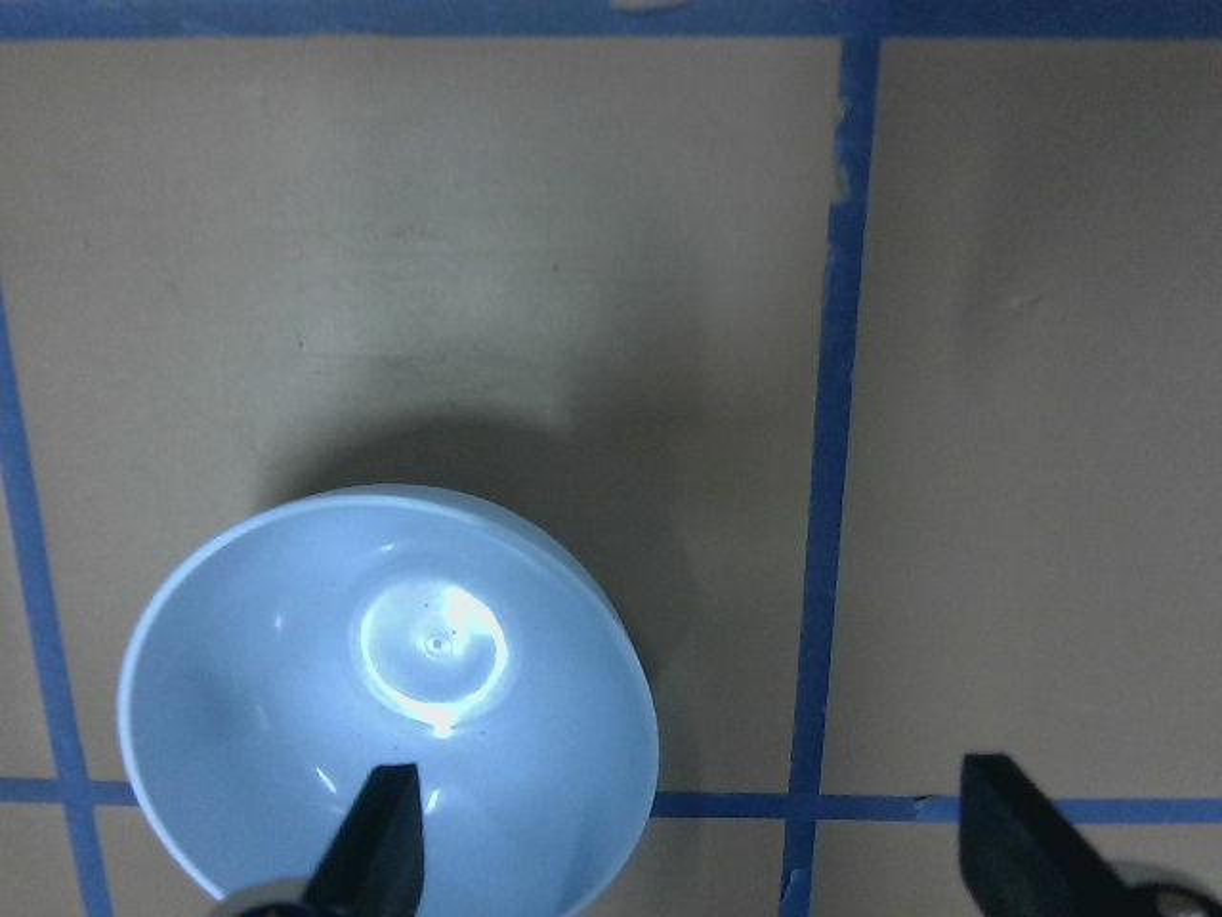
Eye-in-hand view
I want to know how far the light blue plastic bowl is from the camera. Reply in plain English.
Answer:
The light blue plastic bowl lies at roughly 25.2 cm from the camera.
